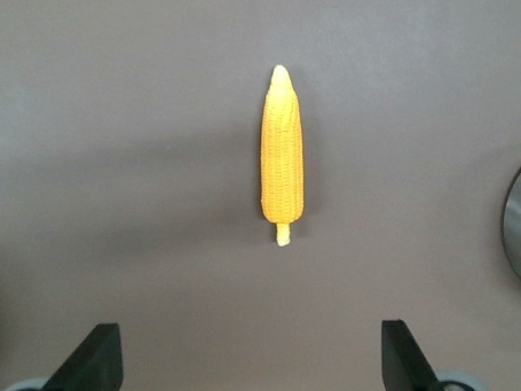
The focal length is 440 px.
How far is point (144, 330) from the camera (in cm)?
57.4
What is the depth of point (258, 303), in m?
0.570
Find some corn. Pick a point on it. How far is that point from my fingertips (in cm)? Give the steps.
Where the fingertips would meet: pixel (252, 327), depth ≈ 16.4 cm
Corn: pixel (283, 172), depth ≈ 50.2 cm
Forward = object depth − fingertip depth = 50.2 − 16.4 = 33.8 cm
Right of the fingertips ≈ 1.2 cm
Down from the fingertips ≈ -5.2 cm
Total distance = √(forward² + right² + down²) = √(33.8² + 1.2² + (-5.2)²) = 34.2 cm
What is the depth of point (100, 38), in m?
0.517
